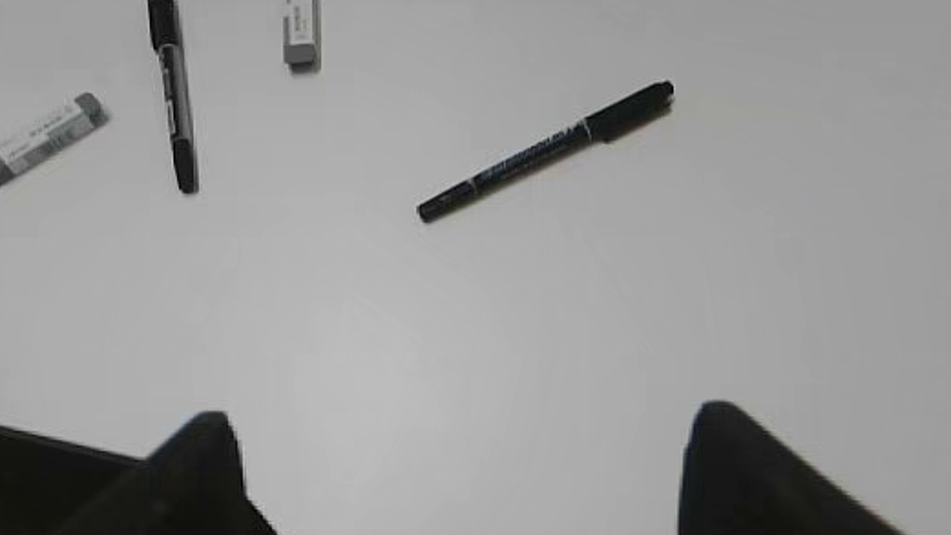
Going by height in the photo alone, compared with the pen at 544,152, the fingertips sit lower.
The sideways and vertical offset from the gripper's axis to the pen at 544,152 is 0.043 m right and 0.041 m down.
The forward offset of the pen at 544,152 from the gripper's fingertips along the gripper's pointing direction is 0.306 m.
